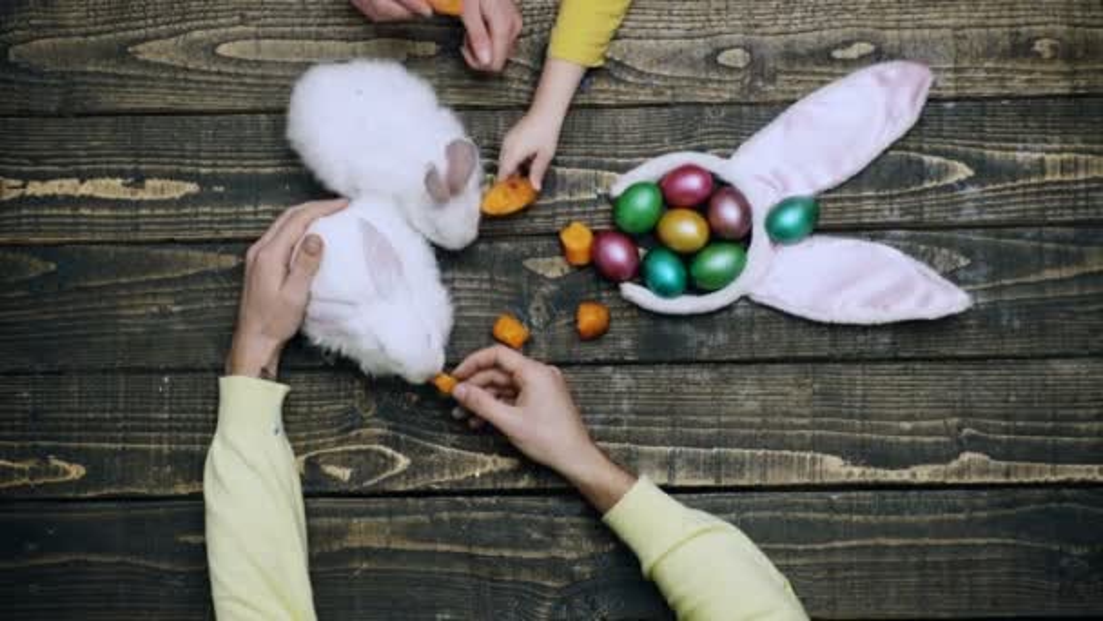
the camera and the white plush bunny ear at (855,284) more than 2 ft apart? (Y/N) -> Y
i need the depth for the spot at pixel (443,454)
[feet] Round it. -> 5 ft
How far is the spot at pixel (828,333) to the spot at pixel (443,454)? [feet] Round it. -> 1 ft
